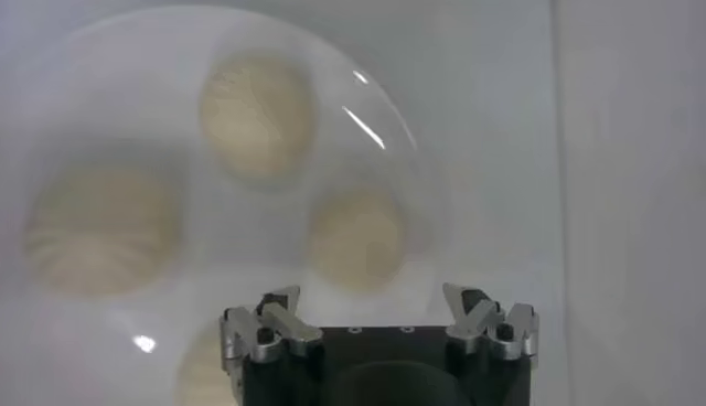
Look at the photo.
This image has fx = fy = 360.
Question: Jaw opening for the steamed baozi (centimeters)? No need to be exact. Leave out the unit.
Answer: 8

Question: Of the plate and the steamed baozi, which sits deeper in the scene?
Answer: plate

